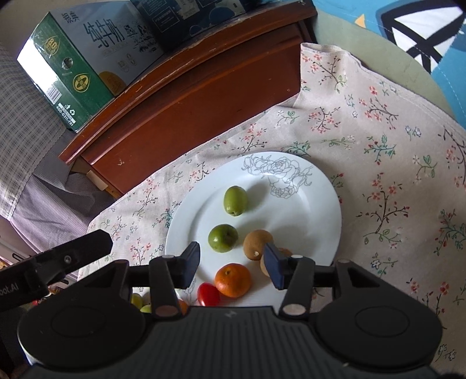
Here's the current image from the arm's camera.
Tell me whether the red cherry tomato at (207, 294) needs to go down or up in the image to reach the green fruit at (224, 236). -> Up
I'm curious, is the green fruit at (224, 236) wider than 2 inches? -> Nope
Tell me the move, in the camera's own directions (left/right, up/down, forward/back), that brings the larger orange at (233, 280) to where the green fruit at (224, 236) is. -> Left by 0.4 inches / up by 1.3 inches / forward by 1.5 inches
